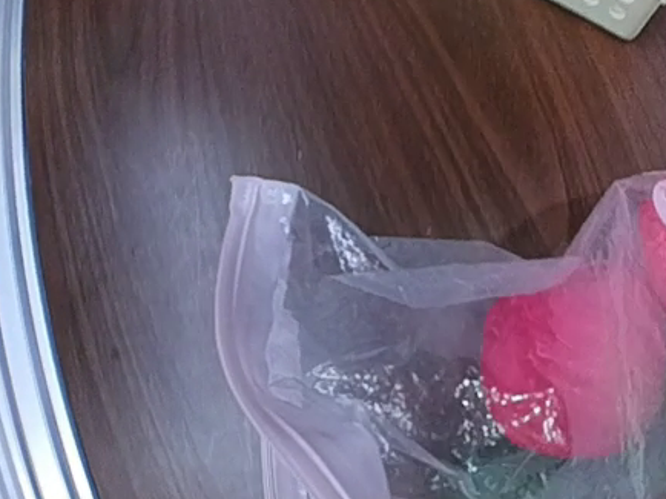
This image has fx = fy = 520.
[INFO] the point at column 5, row 492 depth estimate: 26 centimetres
[INFO] the point at column 507, row 142 depth value: 24 centimetres
[INFO] the point at column 551, row 203 camera distance: 23 centimetres
